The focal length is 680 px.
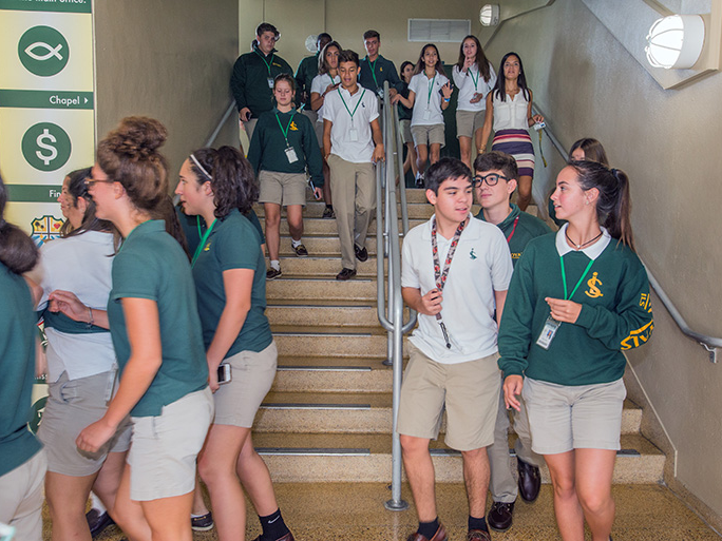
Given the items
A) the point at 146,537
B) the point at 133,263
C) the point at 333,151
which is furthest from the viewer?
the point at 333,151

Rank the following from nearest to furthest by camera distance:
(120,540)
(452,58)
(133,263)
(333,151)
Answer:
(133,263) → (120,540) → (333,151) → (452,58)

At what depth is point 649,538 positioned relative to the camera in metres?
2.93

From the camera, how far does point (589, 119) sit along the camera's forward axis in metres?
4.89

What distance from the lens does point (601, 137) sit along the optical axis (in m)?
4.61

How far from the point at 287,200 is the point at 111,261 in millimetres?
3026

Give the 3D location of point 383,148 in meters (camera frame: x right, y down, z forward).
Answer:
(0.18, -0.97, 5.36)

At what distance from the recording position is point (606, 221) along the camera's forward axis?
2468 millimetres

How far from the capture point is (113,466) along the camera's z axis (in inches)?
94.5

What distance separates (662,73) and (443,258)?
1.77 metres

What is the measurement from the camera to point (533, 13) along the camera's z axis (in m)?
6.72

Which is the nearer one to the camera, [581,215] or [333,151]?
[581,215]

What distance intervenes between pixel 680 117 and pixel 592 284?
154 centimetres

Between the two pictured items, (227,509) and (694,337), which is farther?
(694,337)

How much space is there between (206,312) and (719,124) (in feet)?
7.81

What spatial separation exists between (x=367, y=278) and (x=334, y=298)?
0.30 m

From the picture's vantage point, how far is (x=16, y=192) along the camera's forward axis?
329cm

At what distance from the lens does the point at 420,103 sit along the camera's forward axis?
20.6ft

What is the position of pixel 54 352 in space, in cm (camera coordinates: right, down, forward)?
(-101, 27, 224)

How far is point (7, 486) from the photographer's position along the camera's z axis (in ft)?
4.87

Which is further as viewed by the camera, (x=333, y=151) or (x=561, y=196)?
(x=333, y=151)

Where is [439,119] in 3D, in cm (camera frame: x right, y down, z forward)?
(73, -139, 622)

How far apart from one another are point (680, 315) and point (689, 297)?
99 mm
